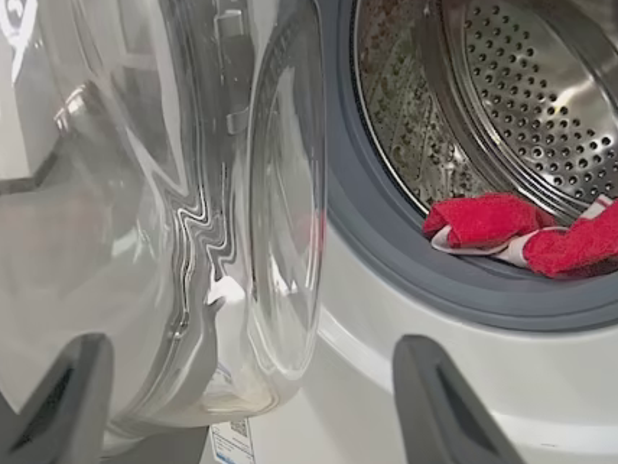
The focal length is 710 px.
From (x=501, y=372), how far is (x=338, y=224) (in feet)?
0.541

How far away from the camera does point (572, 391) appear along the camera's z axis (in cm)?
48.2

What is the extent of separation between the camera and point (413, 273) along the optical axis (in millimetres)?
544

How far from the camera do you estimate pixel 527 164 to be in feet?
2.824

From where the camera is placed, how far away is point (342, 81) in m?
0.590

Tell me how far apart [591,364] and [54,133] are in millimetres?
372

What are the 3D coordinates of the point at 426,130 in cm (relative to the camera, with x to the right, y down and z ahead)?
(13.3, -11.6, 85.7)

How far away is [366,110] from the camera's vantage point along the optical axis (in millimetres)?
620

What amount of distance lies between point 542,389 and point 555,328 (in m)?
0.050

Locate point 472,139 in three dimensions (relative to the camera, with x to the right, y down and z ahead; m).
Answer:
(0.193, -0.109, 0.894)

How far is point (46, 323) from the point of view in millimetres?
236

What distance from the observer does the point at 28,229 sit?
227 mm

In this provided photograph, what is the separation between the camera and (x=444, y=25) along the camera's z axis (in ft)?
2.859

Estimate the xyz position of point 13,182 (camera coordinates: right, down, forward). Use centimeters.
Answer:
(-9.6, -1.6, 22.2)

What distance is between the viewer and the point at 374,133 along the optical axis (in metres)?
0.627
